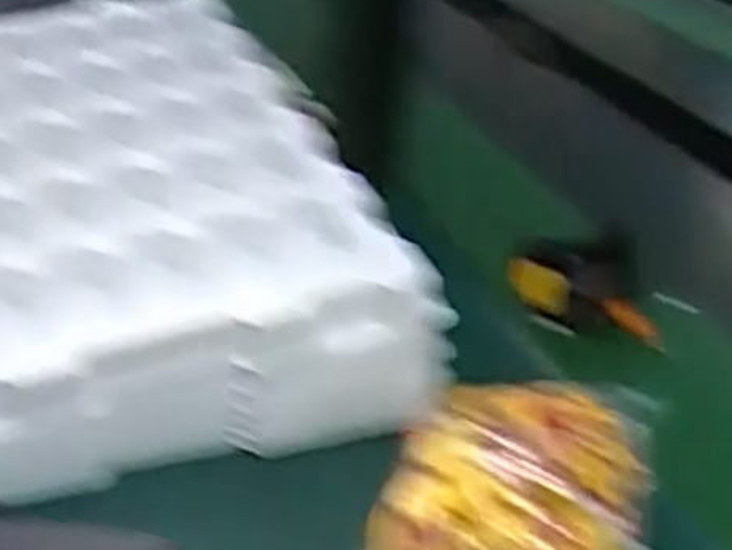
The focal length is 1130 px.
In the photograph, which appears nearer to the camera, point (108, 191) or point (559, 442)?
point (559, 442)

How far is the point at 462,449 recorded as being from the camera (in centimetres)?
45.7

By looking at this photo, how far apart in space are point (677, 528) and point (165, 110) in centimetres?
41.0

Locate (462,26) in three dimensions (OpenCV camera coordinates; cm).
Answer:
(12.0, -30.8, 140.5)

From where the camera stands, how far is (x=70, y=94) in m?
0.719

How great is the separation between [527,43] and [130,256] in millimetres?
837

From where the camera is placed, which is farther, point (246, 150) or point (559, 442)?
point (246, 150)

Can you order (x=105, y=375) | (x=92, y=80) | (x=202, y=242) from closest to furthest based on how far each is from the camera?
(x=105, y=375), (x=202, y=242), (x=92, y=80)

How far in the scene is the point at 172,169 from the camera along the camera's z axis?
612 mm

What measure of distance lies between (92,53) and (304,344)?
36.9 centimetres

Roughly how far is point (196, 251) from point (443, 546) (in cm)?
21.1

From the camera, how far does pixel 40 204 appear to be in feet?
1.999

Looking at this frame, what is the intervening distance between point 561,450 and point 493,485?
37 millimetres

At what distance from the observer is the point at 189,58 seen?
73.5 cm

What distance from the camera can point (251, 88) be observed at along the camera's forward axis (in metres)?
0.705

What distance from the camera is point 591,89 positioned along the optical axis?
3.574 feet

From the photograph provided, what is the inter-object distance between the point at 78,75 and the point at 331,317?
1.095ft

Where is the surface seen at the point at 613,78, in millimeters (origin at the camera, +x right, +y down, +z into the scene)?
(231, -183, 1051)

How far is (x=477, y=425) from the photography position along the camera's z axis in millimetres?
478

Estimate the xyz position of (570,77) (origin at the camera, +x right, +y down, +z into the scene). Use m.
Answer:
(0.210, -0.202, 1.156)

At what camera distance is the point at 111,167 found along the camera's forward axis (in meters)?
0.634

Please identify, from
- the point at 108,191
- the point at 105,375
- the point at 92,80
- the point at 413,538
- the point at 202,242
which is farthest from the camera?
the point at 92,80

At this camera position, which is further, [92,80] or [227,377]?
[92,80]
